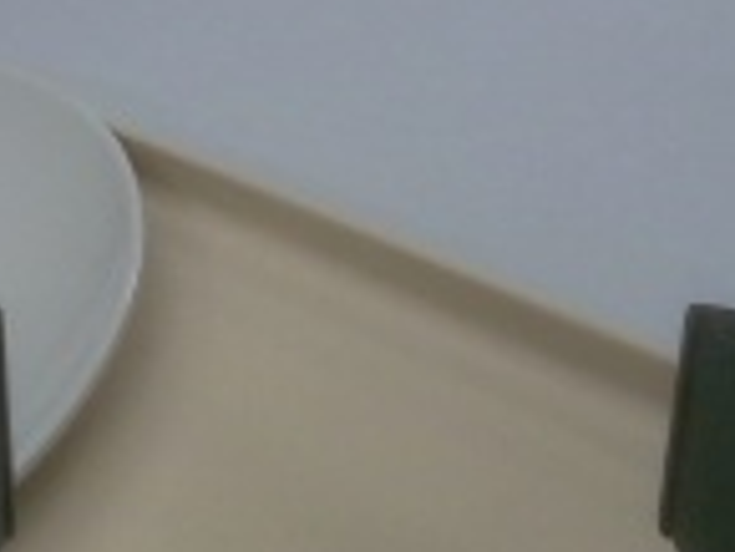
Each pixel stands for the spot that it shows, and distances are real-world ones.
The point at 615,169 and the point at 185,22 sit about 14.3 cm from each other.
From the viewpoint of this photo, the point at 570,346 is 23.7 cm away.
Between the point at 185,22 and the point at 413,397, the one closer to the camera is the point at 413,397.
